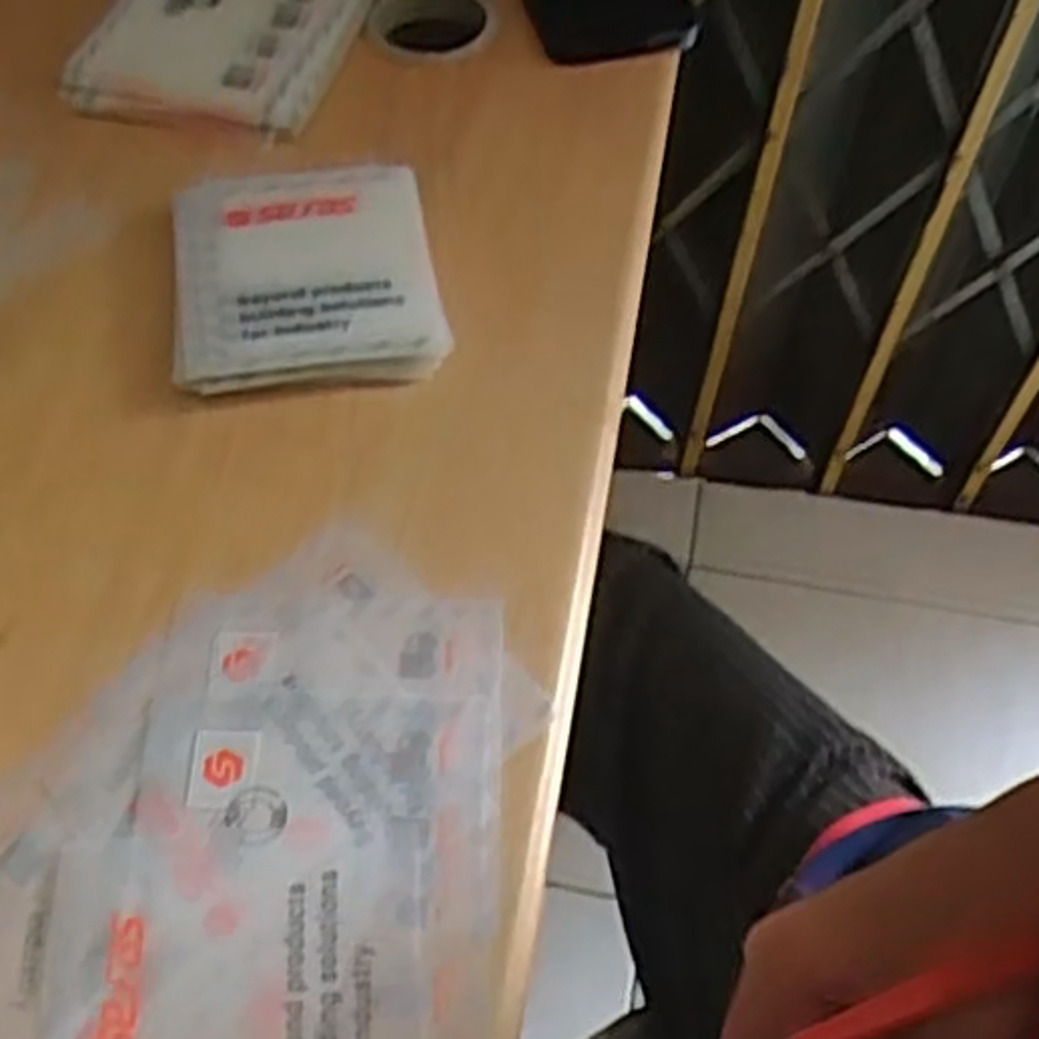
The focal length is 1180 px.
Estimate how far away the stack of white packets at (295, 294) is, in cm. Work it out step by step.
Edge pixels: (174, 280), (437, 280)
Actual size ≈ 10.7 cm
Size in pixels = 437 - 174 = 263 px
Depth = focal length · actual size / size in pixels = 1180 · 10.7 / 263 = 48.0 cm
